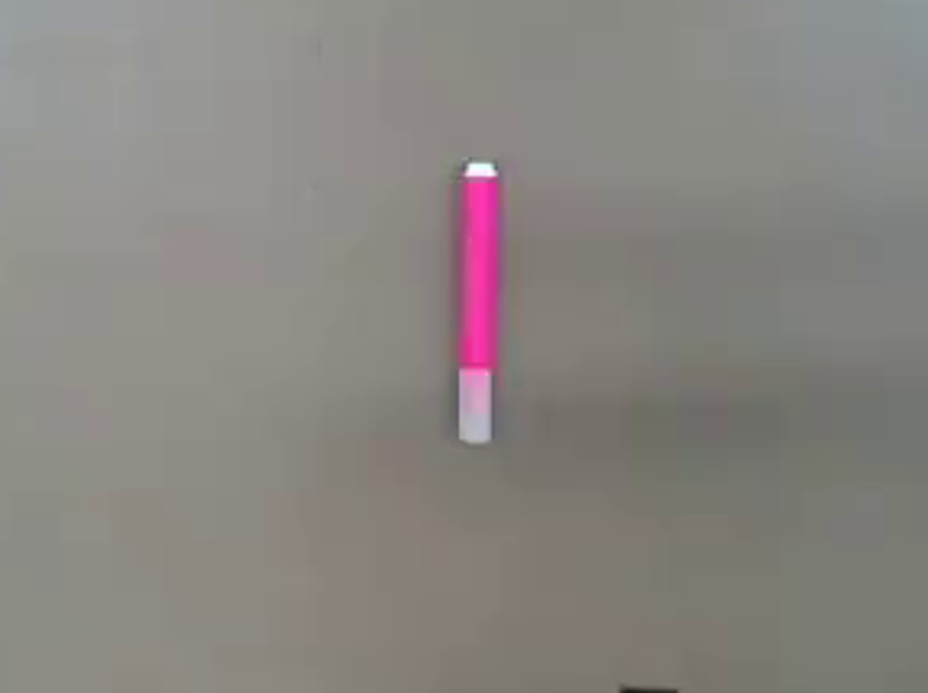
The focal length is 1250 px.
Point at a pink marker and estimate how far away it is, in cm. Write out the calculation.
Location: (476, 306)
Opposite edges: (478, 162), (478, 444)
Span in the image = 444 - 162 = 282 px
Physical span ≈ 13.4 cm
Depth = focal length · physical span / span in the image = 1250 · 13.4 / 282 = 59.4 cm
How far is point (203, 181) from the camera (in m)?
0.589
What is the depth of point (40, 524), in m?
0.615
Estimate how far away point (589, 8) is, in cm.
57.7
